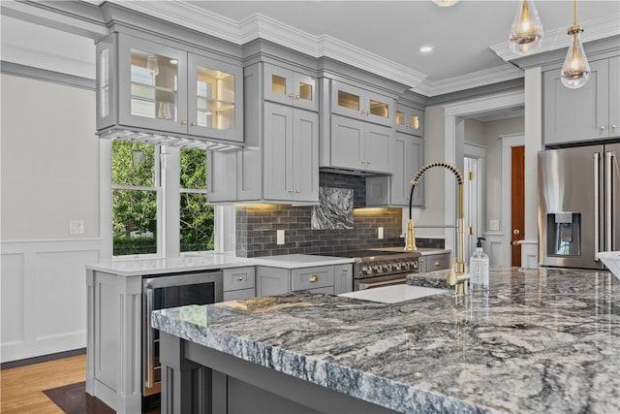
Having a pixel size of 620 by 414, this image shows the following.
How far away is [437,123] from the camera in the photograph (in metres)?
5.50

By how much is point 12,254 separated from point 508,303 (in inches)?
161

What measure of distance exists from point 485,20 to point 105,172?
3.62 metres

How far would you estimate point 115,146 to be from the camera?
4.80 meters

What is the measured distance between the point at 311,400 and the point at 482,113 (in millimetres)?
4762

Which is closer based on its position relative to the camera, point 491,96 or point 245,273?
point 245,273

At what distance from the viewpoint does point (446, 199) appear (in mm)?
5340

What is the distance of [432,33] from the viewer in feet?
12.8

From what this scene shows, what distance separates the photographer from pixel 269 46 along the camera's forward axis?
12.4 feet

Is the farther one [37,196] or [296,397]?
[37,196]

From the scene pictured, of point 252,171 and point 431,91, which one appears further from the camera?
point 431,91

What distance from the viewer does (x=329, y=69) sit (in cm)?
424

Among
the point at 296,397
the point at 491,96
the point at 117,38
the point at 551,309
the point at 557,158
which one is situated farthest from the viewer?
the point at 491,96

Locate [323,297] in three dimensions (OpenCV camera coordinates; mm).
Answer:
(48, 328, 1776)

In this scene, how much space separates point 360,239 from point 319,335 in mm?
4034

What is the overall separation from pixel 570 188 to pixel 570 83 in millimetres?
1643

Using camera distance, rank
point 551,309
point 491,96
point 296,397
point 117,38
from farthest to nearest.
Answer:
1. point 491,96
2. point 117,38
3. point 551,309
4. point 296,397

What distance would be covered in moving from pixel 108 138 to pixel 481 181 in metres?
4.75

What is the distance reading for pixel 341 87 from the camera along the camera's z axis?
172 inches

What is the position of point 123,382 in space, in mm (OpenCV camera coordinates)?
(-1155, 1086, 3021)

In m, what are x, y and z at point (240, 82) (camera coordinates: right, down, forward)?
(-0.55, -0.98, 3.87)

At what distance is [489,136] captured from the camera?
6.52 metres

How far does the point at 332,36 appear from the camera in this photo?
3.98 metres
